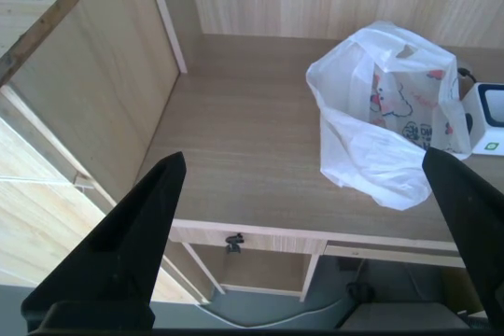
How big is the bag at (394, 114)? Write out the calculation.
Real size ≈ 23.5 cm
Edge pixels: (320, 127), (460, 104)
Apparent size = sqrt((460 - 320)^2 + (127 - 104)^2) = 142 px
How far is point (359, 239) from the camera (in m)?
0.446
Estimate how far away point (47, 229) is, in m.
0.500
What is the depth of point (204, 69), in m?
0.638
